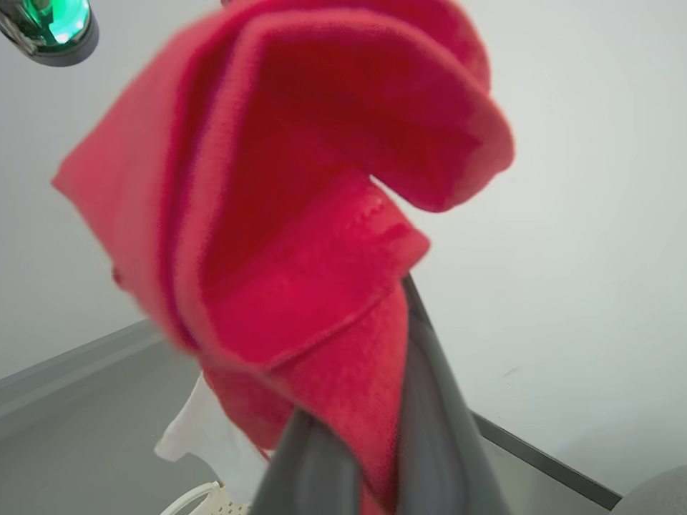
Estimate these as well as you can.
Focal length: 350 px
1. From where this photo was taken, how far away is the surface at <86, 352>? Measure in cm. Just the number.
78.2
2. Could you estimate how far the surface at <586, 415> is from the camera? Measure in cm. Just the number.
65.8
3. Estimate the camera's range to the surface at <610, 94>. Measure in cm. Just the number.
55.2
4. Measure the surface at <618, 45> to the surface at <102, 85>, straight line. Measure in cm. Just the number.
86.5
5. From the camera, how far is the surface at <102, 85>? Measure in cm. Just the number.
67.0
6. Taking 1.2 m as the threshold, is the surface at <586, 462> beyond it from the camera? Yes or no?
no
